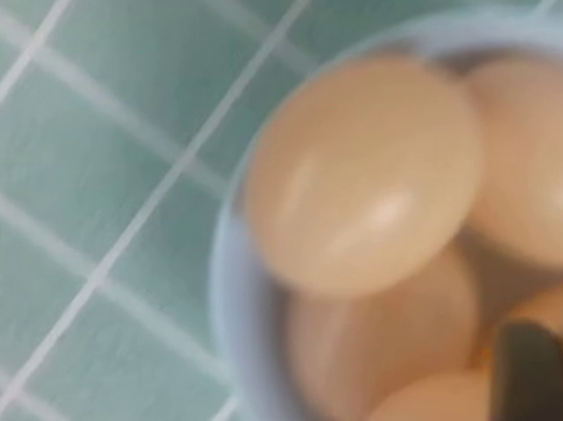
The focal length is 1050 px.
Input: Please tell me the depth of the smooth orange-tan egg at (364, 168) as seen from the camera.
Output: 19.8 centimeters.
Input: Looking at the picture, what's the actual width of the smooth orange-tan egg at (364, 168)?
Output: 4.9 centimeters.
